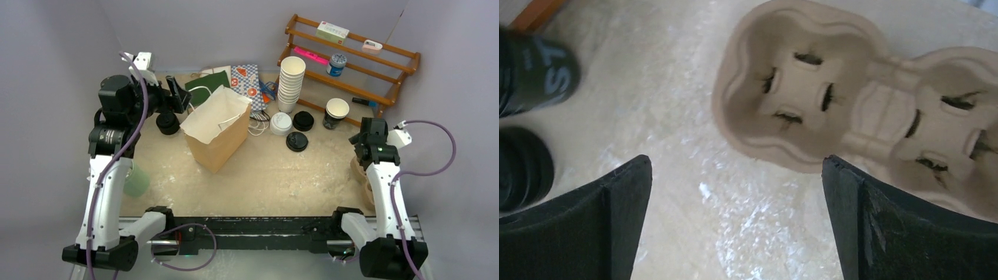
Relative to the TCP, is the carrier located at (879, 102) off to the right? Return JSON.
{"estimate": true}
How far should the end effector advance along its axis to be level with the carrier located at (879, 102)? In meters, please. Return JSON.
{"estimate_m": 0.05}
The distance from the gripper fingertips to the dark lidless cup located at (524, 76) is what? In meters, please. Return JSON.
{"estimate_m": 0.20}
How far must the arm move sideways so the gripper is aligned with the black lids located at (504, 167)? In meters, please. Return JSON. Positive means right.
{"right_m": -0.23}
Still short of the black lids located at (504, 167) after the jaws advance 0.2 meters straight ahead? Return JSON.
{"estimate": false}
